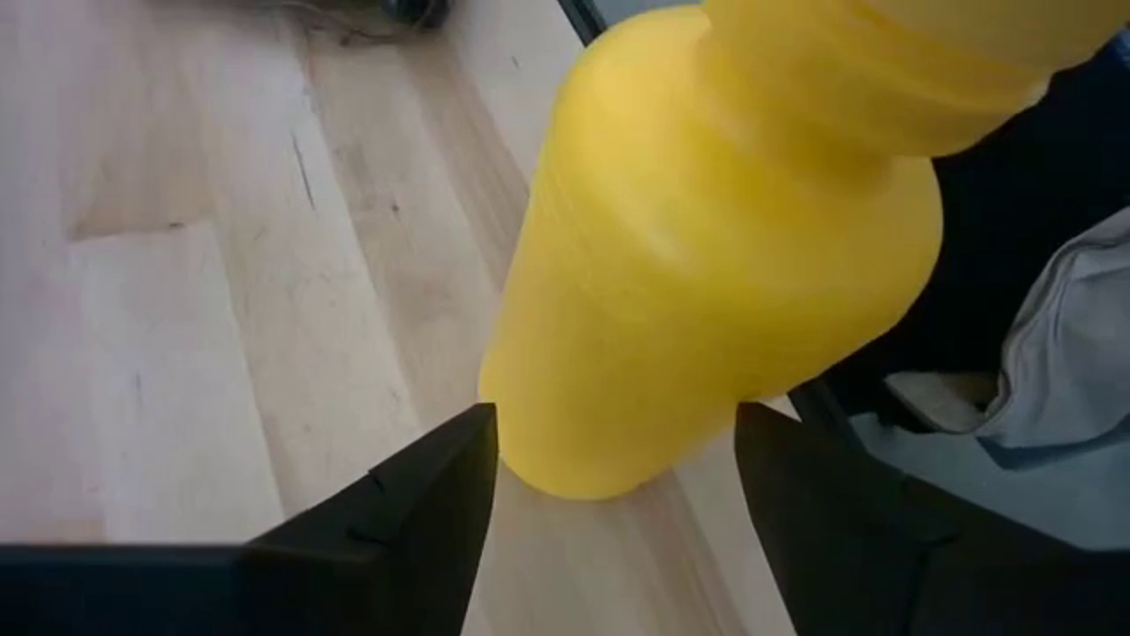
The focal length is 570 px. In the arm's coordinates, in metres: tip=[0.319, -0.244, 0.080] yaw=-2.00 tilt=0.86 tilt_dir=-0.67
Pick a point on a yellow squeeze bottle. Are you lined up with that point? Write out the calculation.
Yellow squeeze bottle: pixel (731, 232)
Spot straight below the gripper: (528, 507)
Gap right in the picture ≈ 0.001 m
Gap up in the picture ≈ 0.014 m
Picture right, in the arm's axes = (cos(yaw), sin(yaw)) = (cos(-2.00), sin(-2.00)) = (-0.416, -0.909)
Picture up, in the arm's axes = (-sin(yaw), cos(yaw)) = (0.909, -0.416)
Move = gap right × picture right + gap up × picture up = 0.001 × (-0.416, -0.909) + 0.014 × (0.909, -0.416) = (0.012, -0.007) m
Target = tip + move = (0.319, -0.244) + (0.012, -0.007) = (0.331, -0.251) m
Distance to move = √(0.012² + (-0.007)²) = 0.014 m
Lined up (within 0.02 m)? 0.014 < 0.02, so yes
